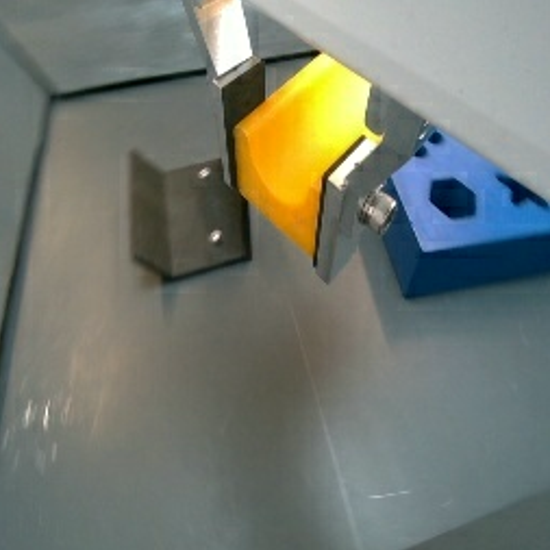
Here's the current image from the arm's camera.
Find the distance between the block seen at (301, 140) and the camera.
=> 0.157 m
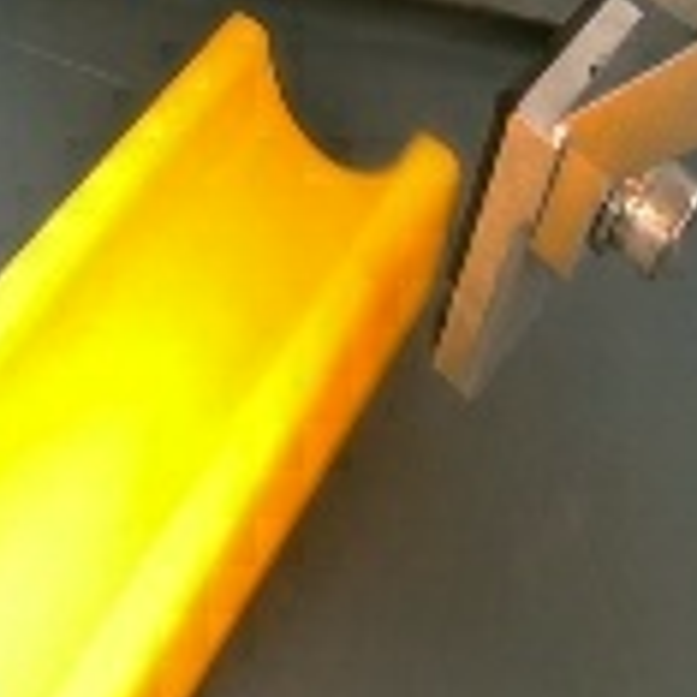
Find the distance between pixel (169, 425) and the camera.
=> 0.140 m
